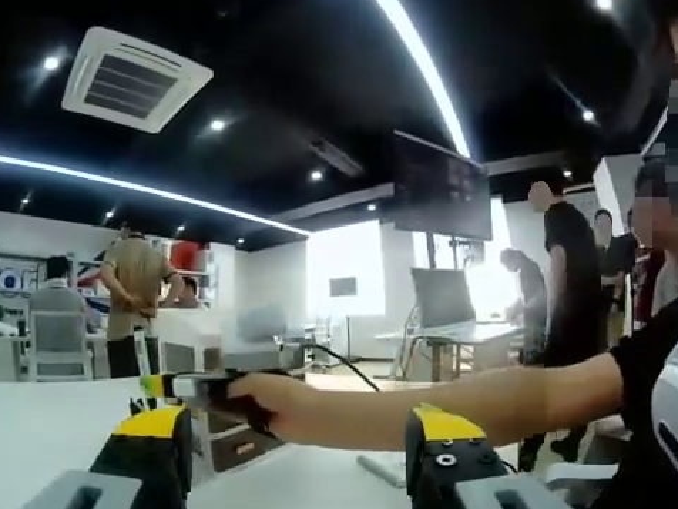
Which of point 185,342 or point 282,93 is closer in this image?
point 185,342

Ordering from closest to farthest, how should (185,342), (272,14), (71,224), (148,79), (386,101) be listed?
(185,342)
(148,79)
(272,14)
(386,101)
(71,224)

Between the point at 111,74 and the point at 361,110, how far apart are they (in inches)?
91.61

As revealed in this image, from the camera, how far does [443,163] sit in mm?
1084

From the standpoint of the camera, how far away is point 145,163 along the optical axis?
312.4 cm

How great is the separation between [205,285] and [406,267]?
12.575ft

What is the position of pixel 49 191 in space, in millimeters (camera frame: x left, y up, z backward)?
(4318, 1055, -2885)

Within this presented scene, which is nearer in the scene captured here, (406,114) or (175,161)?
(406,114)

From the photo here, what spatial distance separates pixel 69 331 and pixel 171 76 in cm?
183.7

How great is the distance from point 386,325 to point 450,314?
13.696ft

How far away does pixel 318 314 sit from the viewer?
556.5cm

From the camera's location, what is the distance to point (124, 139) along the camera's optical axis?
8.331 feet

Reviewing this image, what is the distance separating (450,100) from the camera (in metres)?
2.04

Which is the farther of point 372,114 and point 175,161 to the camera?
point 175,161

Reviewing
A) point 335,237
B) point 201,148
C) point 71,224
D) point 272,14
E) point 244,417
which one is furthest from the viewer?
point 335,237

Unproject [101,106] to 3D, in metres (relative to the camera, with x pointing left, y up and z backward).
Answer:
(1.661, 1.127, -1.476)

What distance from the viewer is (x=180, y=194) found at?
12.610ft

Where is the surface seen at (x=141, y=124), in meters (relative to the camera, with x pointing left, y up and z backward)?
(1.513, 1.063, -1.843)

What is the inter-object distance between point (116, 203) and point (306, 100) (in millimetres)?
3514

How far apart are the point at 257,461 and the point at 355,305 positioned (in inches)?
198.83

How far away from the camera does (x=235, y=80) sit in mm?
2198

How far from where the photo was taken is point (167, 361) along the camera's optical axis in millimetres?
420

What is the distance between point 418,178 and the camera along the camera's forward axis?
101.0 centimetres
